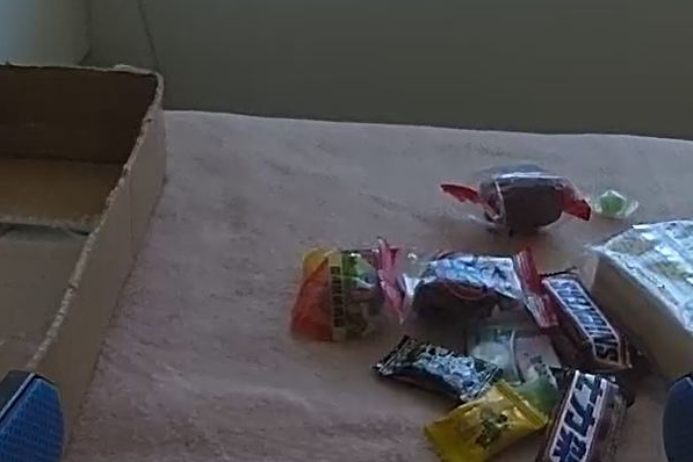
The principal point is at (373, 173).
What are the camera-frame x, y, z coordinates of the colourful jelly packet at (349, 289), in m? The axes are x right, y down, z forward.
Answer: (-0.006, 0.058, 0.326)
